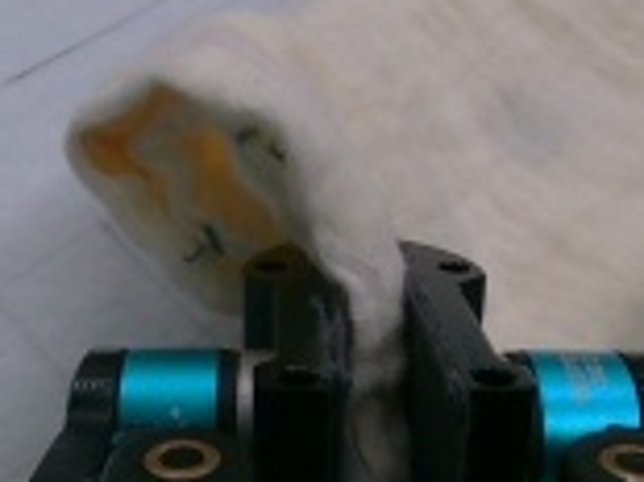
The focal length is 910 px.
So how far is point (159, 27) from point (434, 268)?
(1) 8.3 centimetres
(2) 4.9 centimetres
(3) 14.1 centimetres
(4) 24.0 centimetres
1
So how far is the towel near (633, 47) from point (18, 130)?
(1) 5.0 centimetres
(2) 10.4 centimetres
2
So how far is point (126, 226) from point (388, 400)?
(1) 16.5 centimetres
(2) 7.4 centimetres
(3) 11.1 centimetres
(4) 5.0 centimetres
4
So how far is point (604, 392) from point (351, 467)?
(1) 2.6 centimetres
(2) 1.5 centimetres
1
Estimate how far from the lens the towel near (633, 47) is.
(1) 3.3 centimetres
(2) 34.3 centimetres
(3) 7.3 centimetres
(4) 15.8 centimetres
4
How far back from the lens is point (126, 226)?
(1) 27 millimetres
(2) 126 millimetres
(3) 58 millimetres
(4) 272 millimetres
2
